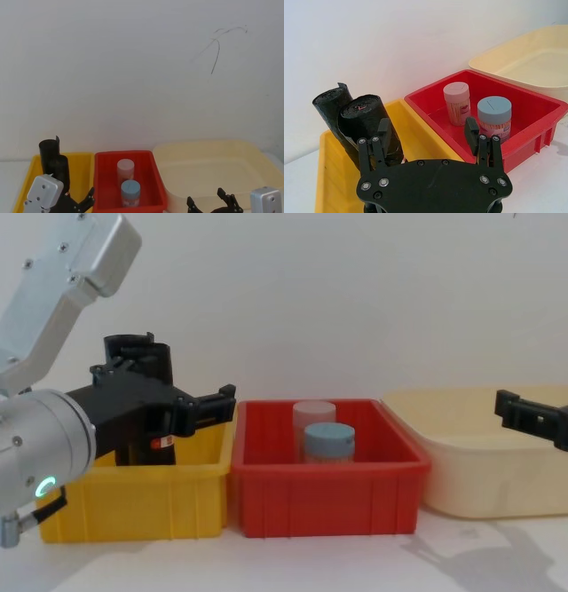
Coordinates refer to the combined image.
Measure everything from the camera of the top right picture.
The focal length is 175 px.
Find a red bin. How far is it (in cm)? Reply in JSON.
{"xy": [532, 95], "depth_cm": 31.7}
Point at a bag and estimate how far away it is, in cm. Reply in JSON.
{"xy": [366, 118], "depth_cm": 18.6}
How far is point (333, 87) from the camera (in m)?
0.362
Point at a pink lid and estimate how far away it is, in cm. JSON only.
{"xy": [456, 90], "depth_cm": 36.1}
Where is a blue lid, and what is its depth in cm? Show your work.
Location: (494, 116)
Opposite edges: (477, 110), (510, 110)
Size in pixels = 510 - 477 = 33 px
Actual size ≈ 5.0 cm
Depth = focal length × actual size / size in pixels = 175 × 5.0 / 33 = 26.5 cm
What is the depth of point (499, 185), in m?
0.104
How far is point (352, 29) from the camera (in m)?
0.347
